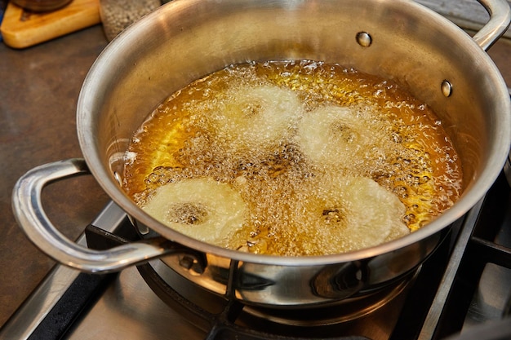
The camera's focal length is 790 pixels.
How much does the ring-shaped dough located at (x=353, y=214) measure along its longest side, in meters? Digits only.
0.071
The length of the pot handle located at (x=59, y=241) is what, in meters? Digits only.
0.104
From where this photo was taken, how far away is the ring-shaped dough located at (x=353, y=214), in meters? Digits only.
0.538
